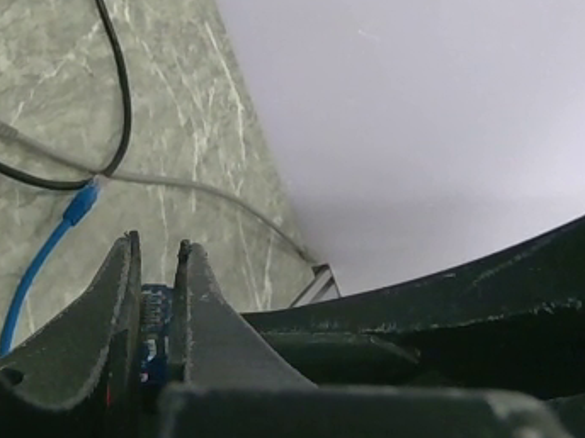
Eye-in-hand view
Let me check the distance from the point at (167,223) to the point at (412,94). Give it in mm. The point at (167,223) and the point at (412,94) are 305 millimeters apart.
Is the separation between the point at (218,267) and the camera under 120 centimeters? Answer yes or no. Yes
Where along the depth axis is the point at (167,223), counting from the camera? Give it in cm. From the viewpoint of this photo, the point at (167,223) is 54.7 centimeters away.
